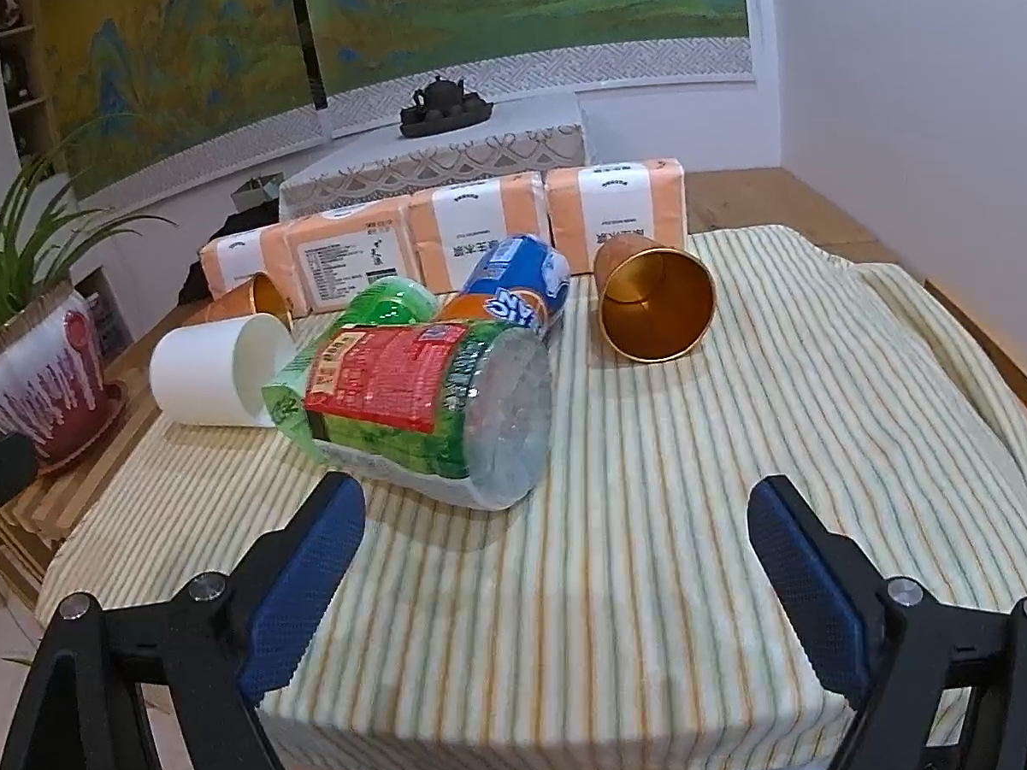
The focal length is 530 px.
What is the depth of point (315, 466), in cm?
28.1
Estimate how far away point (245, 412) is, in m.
0.286
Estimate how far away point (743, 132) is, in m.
1.683
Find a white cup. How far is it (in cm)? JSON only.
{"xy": [207, 374], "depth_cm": 27.8}
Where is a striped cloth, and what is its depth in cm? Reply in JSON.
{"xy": [596, 632], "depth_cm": 18.0}
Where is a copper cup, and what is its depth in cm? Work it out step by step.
Location: (658, 301)
Opposite edges: (599, 297), (715, 297)
Span in pixels = 715 - 599 = 116 px
Physical span ≈ 7.8 cm
Distance from the camera = focal length · physical span / span in pixels = 530 · 7.8 / 116 = 35.6 cm
